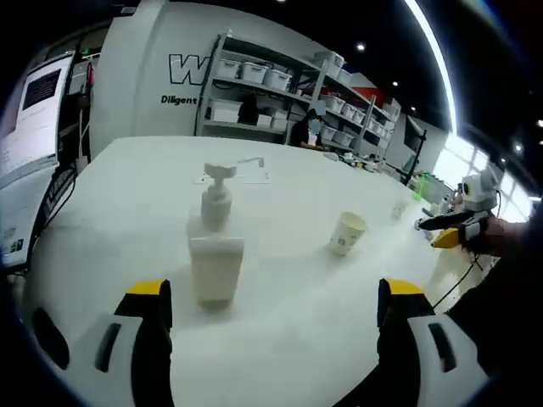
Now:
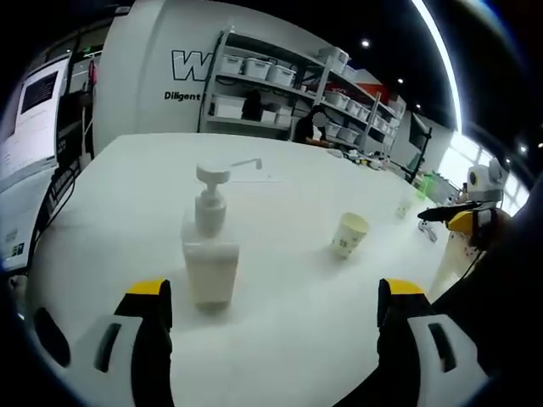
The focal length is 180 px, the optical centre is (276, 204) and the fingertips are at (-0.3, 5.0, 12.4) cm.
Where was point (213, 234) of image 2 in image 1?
[219, 228]
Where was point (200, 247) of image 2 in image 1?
[206, 241]
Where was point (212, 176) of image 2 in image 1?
[220, 171]
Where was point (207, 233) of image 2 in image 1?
[213, 227]
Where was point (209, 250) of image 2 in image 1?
[215, 244]
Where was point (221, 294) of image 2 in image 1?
[224, 291]
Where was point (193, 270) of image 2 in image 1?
[197, 266]
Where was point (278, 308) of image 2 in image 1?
[280, 305]
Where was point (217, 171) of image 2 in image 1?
[224, 167]
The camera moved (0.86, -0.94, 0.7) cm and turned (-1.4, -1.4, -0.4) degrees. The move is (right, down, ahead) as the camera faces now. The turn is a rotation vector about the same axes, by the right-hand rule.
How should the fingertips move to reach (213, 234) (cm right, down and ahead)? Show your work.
In image 1: (219, 228)
Lens distortion: small
With the camera's turn undone = (219, 228) rotated by (1.4, 1.4, 0.4) degrees = (224, 223)
Shift in x = 224 − 213 = 11 px
Pixels from centre = 224 − 276 = -52 px
Depth = (focal length × move right − pixels from centre × move ahead) ÷ shift = (180 × 0.86 − (-52) × 0.7) ÷ 11 = (154.8 − (-36.4)) ÷ 11 = 191.2 ÷ 11 = 17.4 cm
Right of the camera ≈ -6.4 cm
Down from the camera ≈ 3.0 cm
From the fingertips = (right, down, depth) − fingertips = (-6.4, 3.0, 17.4) − (-0.3, 5.0, 12.4) = (-6.1, -2.0, 5.0) cm
Would the fingertips close on that exact spot? no
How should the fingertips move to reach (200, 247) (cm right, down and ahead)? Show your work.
In image 1: (206, 241)
Lens distortion: too large to triangulate
Estimated depth ≈ 16.1 cm
Right of the camera ≈ -7.4 cm
Down from the camera ≈ 4.1 cm
From the fingertips = (right, down, depth) − fingertips = (-7.4, 4.1, 16.1) − (-0.3, 5.0, 12.4) = (-7.1, -0.9, 3.7) cm
Would the fingertips close on that exact spot? no
